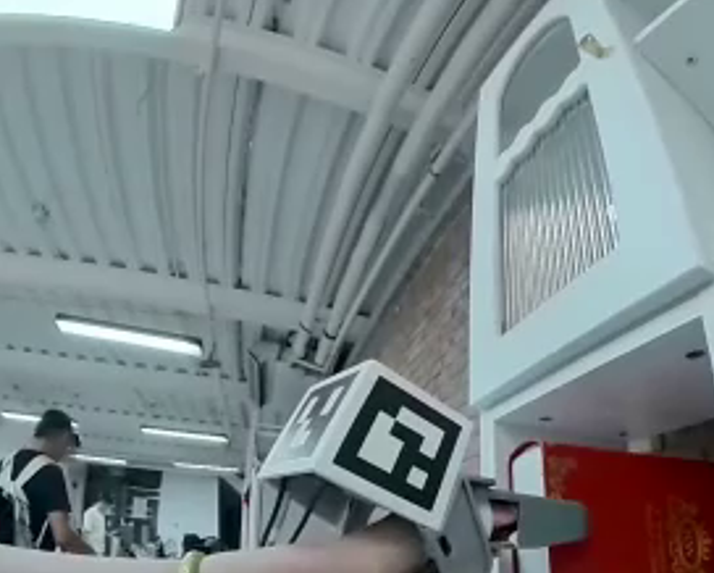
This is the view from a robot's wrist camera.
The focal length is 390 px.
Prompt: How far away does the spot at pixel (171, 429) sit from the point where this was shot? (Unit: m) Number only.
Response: 5.22

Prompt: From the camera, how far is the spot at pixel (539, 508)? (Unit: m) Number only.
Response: 0.19

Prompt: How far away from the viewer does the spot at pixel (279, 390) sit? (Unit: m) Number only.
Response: 4.27

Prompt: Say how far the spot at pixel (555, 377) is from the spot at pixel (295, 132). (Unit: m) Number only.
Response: 2.15

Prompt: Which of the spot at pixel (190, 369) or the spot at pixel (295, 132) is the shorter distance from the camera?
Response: spot at pixel (295, 132)

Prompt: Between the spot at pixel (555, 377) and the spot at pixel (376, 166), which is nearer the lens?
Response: spot at pixel (555, 377)

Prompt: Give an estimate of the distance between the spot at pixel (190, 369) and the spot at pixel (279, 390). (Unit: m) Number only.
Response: 1.13

